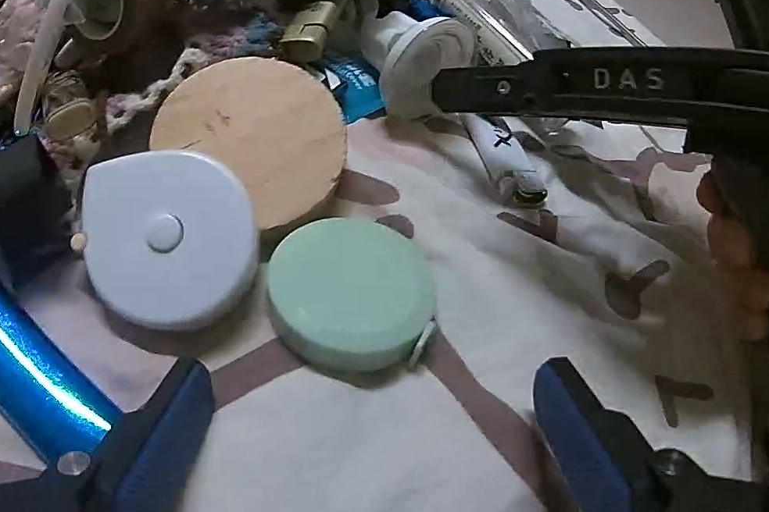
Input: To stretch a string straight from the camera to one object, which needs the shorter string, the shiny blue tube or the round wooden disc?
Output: the shiny blue tube
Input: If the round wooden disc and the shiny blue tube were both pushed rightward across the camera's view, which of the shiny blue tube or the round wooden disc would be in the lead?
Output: the round wooden disc
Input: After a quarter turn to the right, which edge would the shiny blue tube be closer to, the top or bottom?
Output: top
